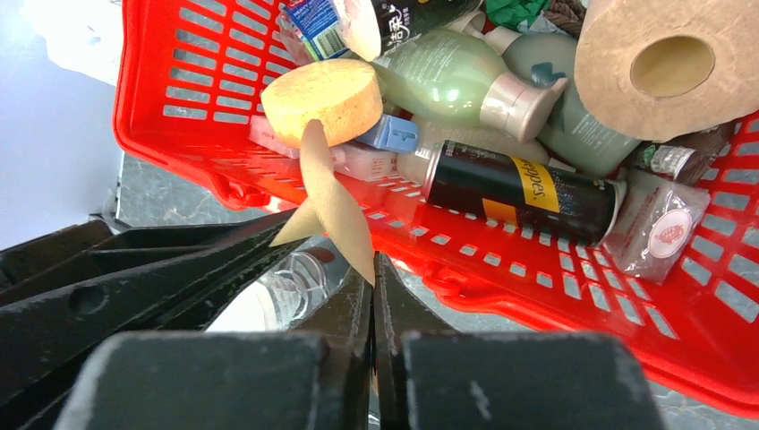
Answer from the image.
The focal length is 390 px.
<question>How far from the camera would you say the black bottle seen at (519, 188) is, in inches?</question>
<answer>About 11.7 in from the camera.</answer>
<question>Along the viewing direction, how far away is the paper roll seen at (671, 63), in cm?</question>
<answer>About 23.8 cm from the camera.</answer>
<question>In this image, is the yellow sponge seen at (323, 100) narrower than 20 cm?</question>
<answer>yep</answer>
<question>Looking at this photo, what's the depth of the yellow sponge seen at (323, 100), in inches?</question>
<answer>I'd estimate 12.3 in.</answer>
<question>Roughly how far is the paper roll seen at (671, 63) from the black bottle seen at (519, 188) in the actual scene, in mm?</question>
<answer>About 120 mm apart.</answer>
